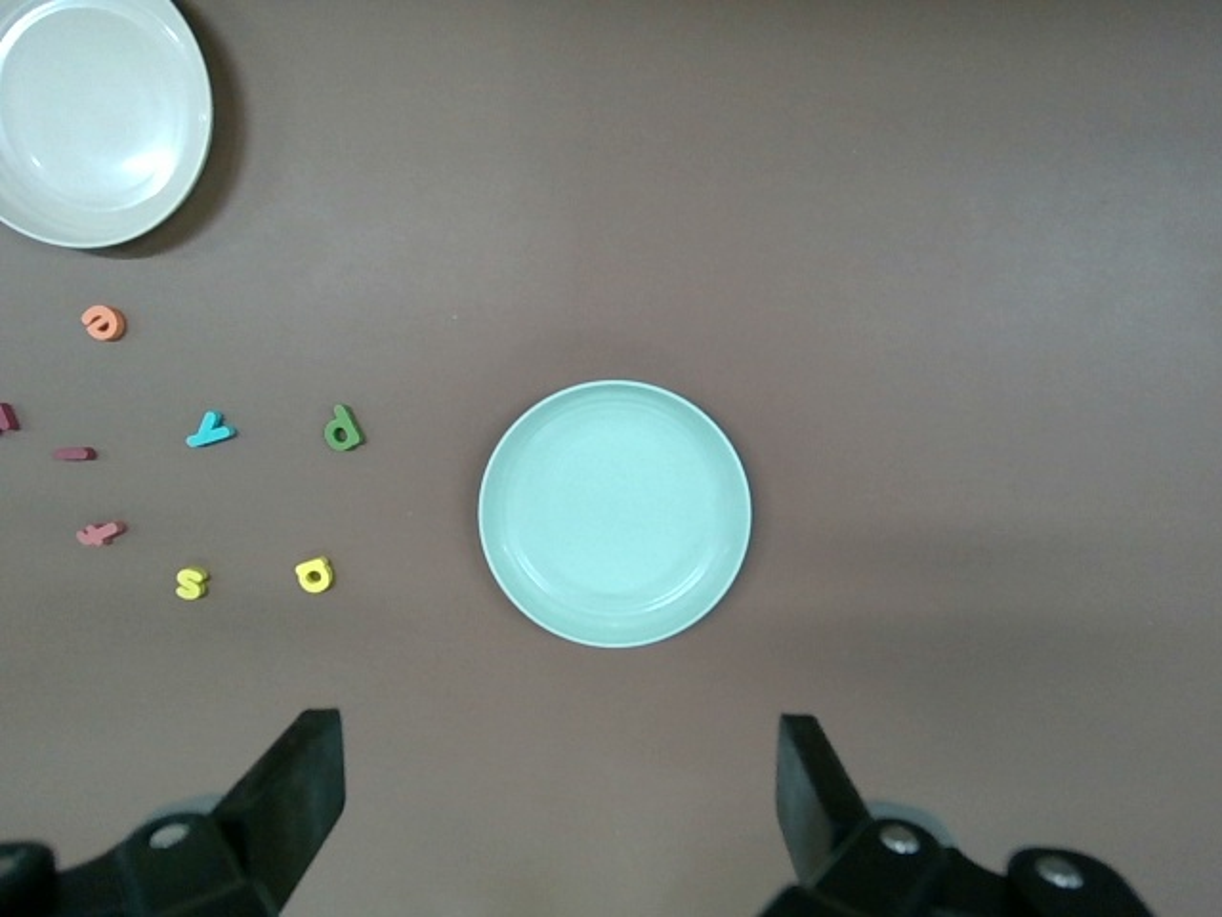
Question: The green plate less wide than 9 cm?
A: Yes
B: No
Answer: B

